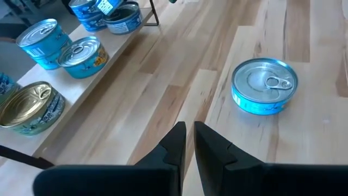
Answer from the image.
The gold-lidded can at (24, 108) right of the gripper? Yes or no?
No
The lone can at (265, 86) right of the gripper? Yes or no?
Yes
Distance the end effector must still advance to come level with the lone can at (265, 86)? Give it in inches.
Approx. 5.4in
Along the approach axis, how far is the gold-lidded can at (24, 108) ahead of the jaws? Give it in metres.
Approx. 0.142m
